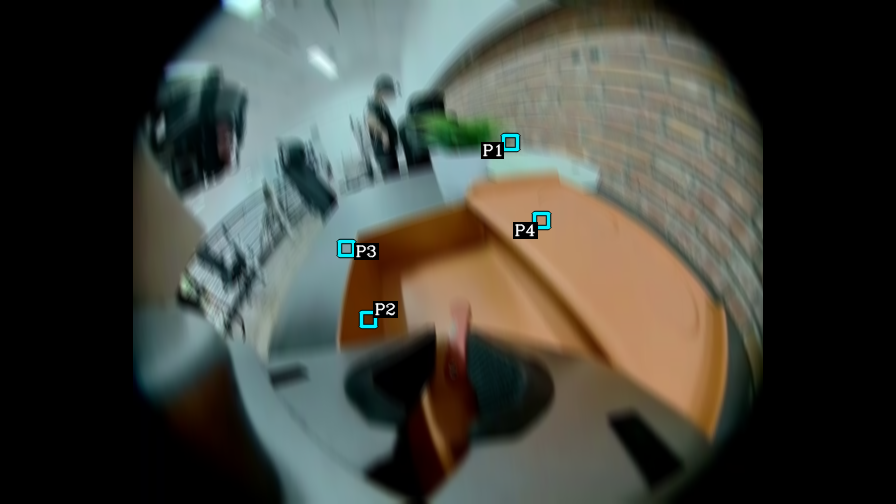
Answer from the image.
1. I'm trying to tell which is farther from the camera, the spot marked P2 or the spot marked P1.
The spot marked P1
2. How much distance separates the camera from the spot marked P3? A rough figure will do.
222 millimetres
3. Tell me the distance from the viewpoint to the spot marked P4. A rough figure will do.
108 millimetres
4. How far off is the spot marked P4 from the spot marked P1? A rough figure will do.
842 millimetres
